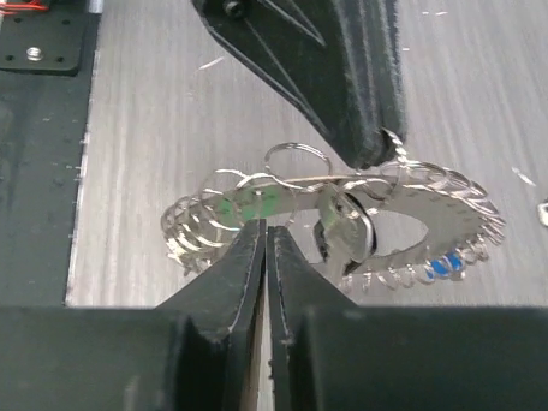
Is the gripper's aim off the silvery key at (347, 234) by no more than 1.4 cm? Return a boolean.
False
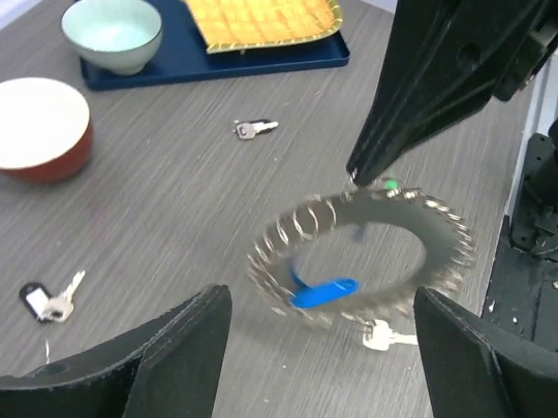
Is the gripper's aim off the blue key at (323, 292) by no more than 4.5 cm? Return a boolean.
False
